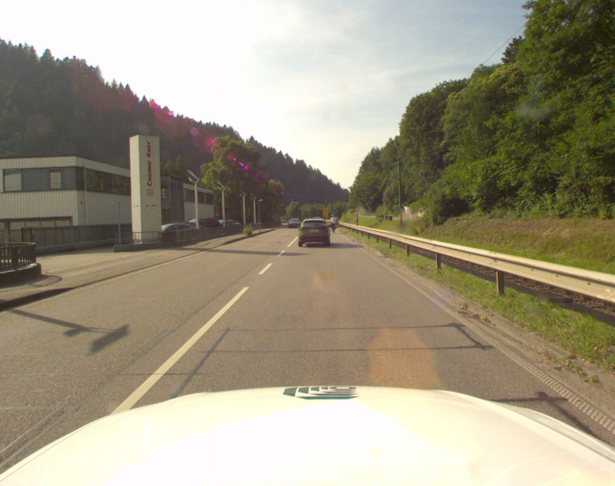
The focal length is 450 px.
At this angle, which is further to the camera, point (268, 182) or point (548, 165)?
point (268, 182)

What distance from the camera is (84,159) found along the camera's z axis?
31.2 meters

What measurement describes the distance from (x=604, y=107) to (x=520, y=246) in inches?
358

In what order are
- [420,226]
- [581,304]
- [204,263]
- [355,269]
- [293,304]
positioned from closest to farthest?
[581,304], [293,304], [355,269], [204,263], [420,226]

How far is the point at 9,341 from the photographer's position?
5.86 m

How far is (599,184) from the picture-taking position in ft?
65.9

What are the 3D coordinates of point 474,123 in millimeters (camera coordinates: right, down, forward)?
(16556, -11776, 43591)

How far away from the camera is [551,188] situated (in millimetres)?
27203

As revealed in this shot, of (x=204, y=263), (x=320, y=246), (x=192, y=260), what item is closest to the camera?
(x=204, y=263)

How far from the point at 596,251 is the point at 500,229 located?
12.0 meters

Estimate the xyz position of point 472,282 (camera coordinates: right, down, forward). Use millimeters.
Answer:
(3265, 758, 8875)

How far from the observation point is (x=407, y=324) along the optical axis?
6370mm

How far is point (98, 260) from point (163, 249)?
489 centimetres

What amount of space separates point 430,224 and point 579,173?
22.4 meters

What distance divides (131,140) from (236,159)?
5300 cm

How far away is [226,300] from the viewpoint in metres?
8.43

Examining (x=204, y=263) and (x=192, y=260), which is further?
(x=192, y=260)

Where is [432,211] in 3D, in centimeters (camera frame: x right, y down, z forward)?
(1269, -318, 4503)

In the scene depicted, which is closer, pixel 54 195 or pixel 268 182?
pixel 54 195

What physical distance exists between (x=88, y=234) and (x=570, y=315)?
31393 millimetres

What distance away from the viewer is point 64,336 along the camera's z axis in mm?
6086

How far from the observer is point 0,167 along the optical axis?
29.9m

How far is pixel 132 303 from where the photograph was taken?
837cm
